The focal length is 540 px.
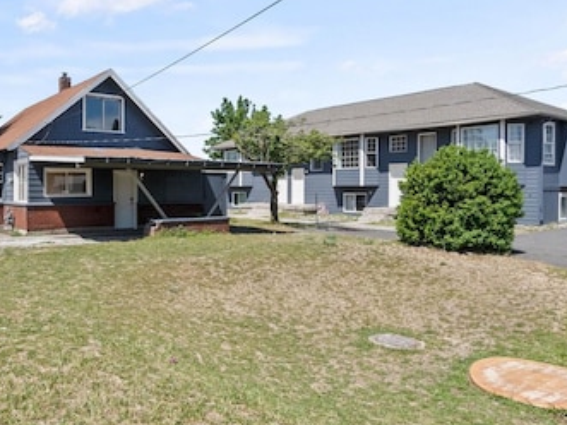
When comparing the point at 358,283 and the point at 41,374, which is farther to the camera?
the point at 358,283

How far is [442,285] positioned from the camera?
1124 centimetres

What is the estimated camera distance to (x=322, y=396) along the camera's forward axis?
5643 mm

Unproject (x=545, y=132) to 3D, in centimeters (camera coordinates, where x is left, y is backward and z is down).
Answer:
(-1231, -2744, -384)

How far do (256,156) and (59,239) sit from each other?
1189 cm

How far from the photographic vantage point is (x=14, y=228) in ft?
60.0

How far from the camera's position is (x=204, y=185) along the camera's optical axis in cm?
2204

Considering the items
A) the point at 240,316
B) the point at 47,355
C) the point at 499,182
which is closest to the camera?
the point at 47,355

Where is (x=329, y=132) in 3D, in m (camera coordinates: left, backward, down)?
(-2.72, -34.17, -4.99)

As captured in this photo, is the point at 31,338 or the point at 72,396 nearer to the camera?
the point at 72,396

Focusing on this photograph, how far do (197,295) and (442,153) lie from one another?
889 cm

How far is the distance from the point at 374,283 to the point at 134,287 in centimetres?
472

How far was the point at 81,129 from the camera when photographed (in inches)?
773

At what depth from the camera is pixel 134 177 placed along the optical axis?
19.5m

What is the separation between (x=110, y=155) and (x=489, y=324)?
14051 millimetres

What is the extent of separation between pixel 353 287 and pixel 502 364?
3889 millimetres

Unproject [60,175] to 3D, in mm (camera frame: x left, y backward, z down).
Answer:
(7791, -18034, -1288)

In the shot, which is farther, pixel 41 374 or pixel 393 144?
pixel 393 144

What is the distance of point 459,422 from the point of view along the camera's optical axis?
5300 mm

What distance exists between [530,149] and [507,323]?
20.0 metres

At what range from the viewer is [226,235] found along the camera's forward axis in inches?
699

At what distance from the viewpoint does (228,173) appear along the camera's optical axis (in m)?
22.4

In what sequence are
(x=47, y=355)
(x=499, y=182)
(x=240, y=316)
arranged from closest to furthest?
(x=47, y=355)
(x=240, y=316)
(x=499, y=182)
